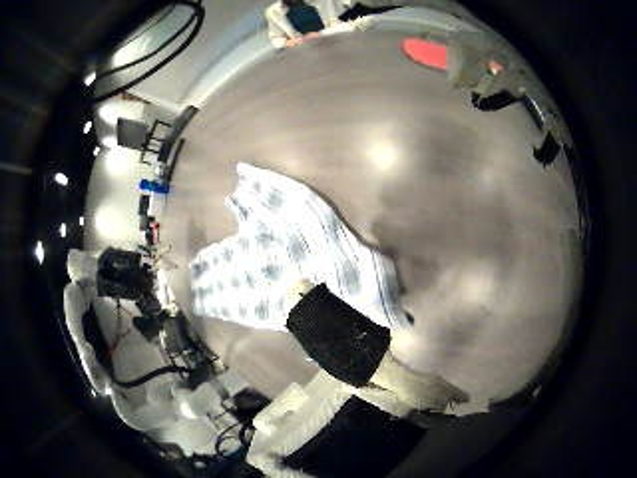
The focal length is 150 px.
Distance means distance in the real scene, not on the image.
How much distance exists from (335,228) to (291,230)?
68mm

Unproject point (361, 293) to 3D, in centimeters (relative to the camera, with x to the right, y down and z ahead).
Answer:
(5.3, 6.4, 15.4)

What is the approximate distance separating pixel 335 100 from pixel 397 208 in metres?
0.238

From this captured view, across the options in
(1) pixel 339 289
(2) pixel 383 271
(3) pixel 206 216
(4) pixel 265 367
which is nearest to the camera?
(2) pixel 383 271

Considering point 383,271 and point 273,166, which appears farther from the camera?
point 273,166

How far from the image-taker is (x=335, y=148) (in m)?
0.223

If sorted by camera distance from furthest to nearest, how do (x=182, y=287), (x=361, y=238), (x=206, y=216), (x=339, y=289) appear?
1. (x=182, y=287)
2. (x=206, y=216)
3. (x=361, y=238)
4. (x=339, y=289)

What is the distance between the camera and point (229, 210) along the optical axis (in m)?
0.339

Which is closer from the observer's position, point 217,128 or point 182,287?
point 217,128

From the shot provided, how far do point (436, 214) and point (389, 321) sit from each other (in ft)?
0.469

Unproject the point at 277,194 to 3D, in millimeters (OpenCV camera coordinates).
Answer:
(-57, -65, 231)

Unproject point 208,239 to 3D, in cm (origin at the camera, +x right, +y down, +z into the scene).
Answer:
(-31.1, 1.4, 38.7)

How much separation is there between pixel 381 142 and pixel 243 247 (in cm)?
29.6

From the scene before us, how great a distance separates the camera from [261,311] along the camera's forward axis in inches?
10.09

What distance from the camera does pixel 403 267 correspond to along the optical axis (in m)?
0.173

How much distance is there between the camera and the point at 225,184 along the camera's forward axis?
35.9cm

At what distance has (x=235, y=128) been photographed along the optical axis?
1.222 feet

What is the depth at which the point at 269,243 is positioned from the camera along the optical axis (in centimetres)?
23.6

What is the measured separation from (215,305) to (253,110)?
0.557 metres

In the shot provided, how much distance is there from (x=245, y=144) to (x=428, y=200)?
0.415 m

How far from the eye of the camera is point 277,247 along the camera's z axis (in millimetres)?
231

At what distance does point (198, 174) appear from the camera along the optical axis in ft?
1.553

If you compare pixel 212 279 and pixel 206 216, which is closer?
pixel 212 279
